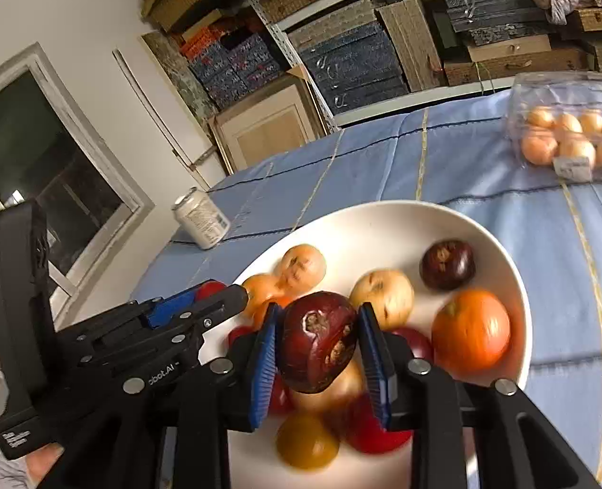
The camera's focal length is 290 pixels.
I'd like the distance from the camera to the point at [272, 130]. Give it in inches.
Roughly 51in.
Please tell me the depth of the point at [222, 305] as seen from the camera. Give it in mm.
Roughly 168mm.
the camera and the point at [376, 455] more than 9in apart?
No.
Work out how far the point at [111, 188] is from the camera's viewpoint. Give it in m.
Roughly 1.23m.
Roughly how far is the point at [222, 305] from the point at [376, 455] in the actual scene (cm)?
Roughly 12cm.
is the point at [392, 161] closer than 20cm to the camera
No.
